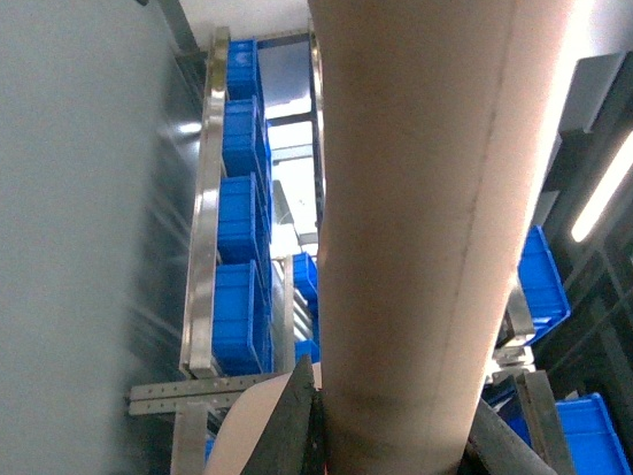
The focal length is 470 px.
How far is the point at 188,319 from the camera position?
1.638 meters

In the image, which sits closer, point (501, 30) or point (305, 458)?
point (501, 30)

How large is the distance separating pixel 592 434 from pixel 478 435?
1604 mm

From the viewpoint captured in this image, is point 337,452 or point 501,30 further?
point 337,452

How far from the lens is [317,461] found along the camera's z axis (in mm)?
75

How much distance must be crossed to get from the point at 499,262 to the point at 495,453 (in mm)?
29

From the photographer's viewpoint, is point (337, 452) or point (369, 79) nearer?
point (369, 79)

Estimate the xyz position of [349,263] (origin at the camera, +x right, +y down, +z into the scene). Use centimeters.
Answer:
(0.4, 0.4, 6.1)

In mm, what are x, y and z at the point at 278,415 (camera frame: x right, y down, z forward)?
(-6, 29, 74)

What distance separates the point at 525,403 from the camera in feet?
4.617

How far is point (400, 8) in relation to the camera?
0.046m

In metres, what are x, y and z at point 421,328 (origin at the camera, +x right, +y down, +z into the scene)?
(0.014, 0.012, 0.061)

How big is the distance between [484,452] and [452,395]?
0.011 m

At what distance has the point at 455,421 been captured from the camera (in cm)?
6.7

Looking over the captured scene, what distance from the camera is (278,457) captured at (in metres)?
0.066

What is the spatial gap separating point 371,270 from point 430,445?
0.030 metres

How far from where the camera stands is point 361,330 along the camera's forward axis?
6.3 centimetres

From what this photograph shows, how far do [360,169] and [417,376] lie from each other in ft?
0.097

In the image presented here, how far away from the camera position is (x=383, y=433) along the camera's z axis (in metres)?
0.069

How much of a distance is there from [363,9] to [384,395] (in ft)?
0.163

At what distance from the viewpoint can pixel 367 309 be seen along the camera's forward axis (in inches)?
2.43
